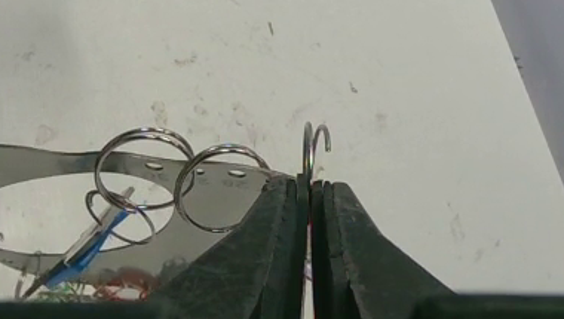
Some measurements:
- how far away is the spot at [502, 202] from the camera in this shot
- 641 mm or so.
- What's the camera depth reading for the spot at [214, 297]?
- 81 mm from the camera.
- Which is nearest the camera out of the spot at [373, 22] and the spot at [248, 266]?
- the spot at [248, 266]
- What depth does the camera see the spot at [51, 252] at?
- About 374 mm from the camera.
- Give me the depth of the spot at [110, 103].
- Its depth is about 432 mm.
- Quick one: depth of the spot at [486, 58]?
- Its depth is about 718 mm.
